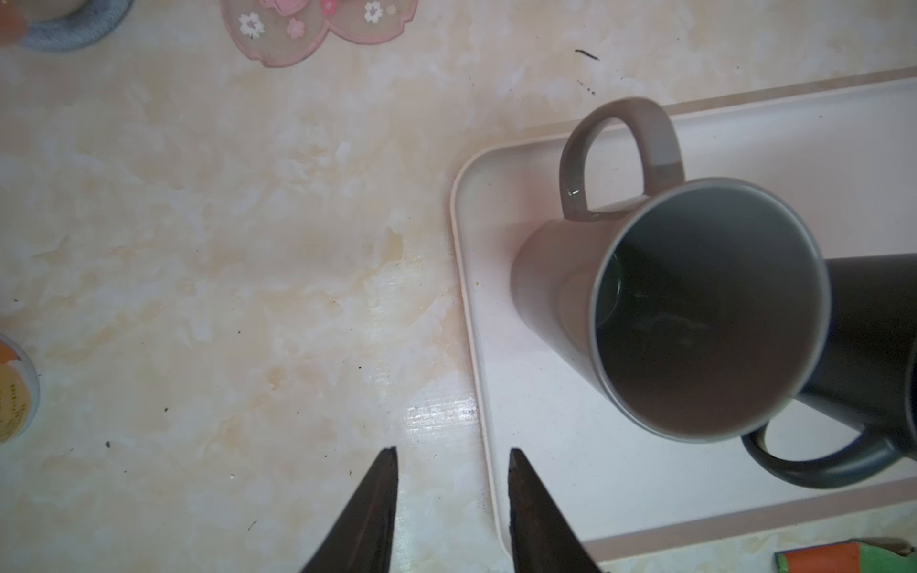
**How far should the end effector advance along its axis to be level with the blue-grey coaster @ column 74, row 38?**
Estimated 16.8 cm.

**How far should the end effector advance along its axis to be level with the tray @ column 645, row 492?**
Estimated 7.7 cm.

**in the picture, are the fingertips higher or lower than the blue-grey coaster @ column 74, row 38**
The fingertips are lower in the picture.

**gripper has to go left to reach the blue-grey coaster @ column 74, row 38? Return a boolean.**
true

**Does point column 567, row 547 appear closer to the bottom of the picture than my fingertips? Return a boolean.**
True.

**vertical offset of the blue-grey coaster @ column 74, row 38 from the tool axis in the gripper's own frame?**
It's 12.3 cm up in the gripper's frame.

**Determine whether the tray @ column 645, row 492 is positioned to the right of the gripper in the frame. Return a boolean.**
true

